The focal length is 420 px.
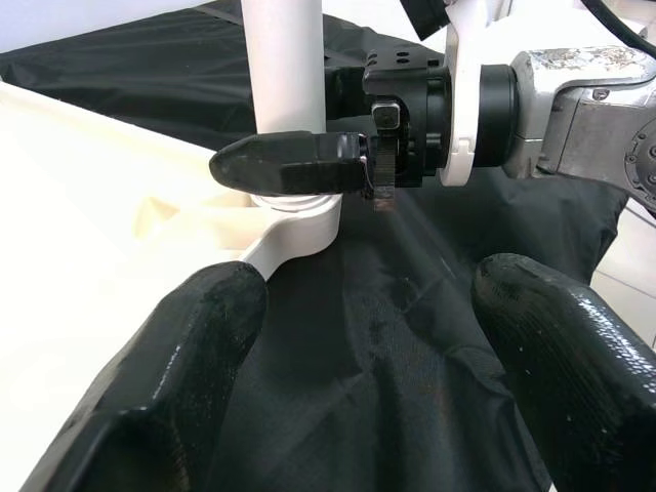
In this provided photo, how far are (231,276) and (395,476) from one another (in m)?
0.152

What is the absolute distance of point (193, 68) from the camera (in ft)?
1.555

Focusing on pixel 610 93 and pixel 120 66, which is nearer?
pixel 610 93

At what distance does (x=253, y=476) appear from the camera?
0.612 ft

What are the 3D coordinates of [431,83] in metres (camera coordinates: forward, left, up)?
(0.184, -0.043, 0.071)

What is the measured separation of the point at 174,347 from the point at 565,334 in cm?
6.2

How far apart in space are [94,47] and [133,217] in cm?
36.1

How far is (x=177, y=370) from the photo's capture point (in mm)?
61

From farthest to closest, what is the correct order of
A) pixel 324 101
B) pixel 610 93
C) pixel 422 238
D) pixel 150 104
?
pixel 150 104 > pixel 422 238 > pixel 324 101 > pixel 610 93

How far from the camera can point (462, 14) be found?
0.532 ft

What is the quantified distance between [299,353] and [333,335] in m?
0.022

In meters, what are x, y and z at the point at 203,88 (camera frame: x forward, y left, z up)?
(0.429, 0.134, 0.161)

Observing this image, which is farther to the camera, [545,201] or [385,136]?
[545,201]

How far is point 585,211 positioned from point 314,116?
0.757 ft

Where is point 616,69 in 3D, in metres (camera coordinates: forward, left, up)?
(0.176, -0.120, 0.074)

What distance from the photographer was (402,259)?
0.288 metres

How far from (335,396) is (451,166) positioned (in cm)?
12.8

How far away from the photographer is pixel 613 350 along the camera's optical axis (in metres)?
0.061

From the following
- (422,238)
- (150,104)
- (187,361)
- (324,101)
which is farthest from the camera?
(150,104)

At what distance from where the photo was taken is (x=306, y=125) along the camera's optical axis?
0.222 m

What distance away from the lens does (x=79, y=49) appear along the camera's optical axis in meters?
0.492

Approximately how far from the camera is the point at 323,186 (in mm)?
203

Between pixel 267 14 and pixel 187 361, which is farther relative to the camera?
pixel 267 14
